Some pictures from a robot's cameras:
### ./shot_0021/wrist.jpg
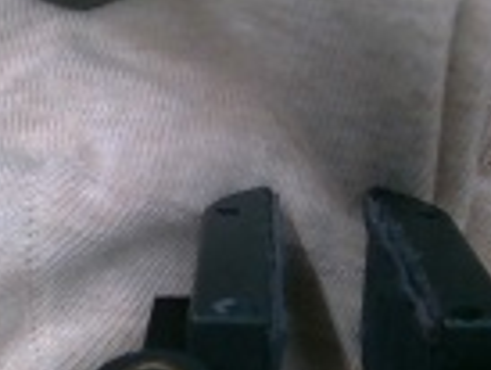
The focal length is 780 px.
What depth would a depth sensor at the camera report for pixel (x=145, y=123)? The depth is 3.7 inches.
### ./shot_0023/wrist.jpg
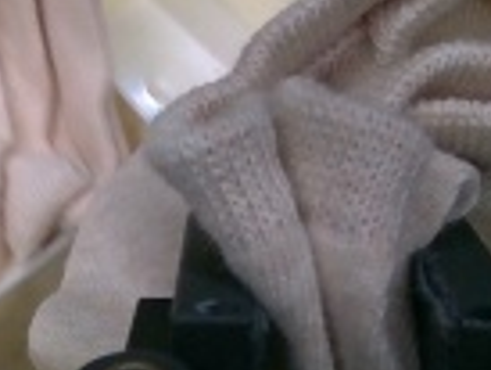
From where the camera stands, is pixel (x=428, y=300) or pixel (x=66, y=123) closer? The nearer one is pixel (x=428, y=300).
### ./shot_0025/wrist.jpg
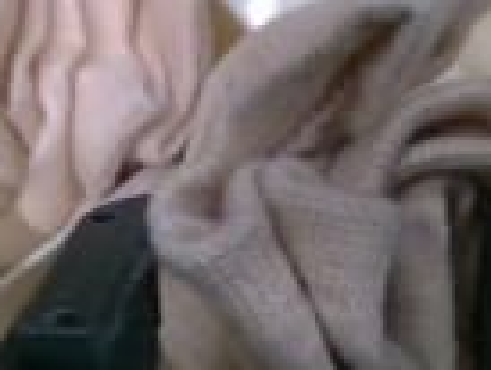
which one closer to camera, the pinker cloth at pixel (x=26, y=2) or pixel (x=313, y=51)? Pixel (x=313, y=51) is in front.
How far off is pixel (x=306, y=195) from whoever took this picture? Roughly 3.4 inches from the viewpoint.
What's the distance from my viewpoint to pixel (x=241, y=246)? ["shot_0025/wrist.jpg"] It's about 3.3 inches away.
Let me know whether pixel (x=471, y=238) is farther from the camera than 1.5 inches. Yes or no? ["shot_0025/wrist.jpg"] Yes
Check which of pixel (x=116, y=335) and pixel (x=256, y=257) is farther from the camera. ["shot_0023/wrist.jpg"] The more distant is pixel (x=116, y=335).
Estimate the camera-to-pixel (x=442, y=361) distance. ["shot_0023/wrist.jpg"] The camera is 2.8 inches from pixel (x=442, y=361).
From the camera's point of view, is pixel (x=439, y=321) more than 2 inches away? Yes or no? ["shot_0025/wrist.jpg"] Yes
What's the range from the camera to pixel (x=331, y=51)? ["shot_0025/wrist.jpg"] Approximately 3.3 inches.
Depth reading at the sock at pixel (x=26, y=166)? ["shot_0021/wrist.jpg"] 3.6 inches.
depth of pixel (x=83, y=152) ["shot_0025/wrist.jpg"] Roughly 4.7 inches.
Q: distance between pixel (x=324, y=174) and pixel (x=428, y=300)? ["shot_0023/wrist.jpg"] Around 0.7 inches.
